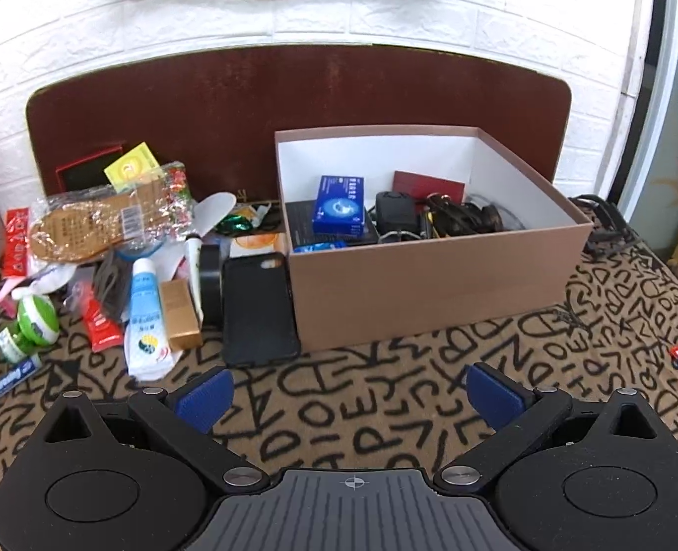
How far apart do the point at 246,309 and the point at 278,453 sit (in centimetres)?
14.6

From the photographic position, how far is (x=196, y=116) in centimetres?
43.4

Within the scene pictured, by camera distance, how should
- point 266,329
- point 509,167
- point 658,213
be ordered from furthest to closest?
point 658,213, point 509,167, point 266,329

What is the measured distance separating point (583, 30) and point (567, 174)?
31.5 cm

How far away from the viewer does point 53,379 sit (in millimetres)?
288

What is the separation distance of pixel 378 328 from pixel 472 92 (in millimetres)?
387

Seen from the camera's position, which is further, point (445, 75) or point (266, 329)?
point (445, 75)

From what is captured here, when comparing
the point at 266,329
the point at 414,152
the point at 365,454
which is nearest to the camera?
the point at 365,454

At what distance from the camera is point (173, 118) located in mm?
427

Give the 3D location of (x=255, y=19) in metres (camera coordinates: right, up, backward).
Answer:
(-0.112, 0.335, -0.392)

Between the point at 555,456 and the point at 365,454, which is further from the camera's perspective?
the point at 365,454

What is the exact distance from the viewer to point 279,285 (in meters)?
0.38

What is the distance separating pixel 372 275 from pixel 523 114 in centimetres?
44.0

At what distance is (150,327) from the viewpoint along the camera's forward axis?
0.33 metres

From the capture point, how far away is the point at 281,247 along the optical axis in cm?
43.2

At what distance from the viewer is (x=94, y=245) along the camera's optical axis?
0.38m

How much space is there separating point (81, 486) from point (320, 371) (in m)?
0.28

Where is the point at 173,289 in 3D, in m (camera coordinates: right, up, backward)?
(-0.174, -0.014, -0.364)

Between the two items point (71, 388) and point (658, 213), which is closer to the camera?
point (71, 388)

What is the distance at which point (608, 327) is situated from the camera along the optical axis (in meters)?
0.37

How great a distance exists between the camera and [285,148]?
471mm

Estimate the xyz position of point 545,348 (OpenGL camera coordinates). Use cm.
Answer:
(21.8, -7.7, -34.5)

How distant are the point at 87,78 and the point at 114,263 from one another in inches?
10.33
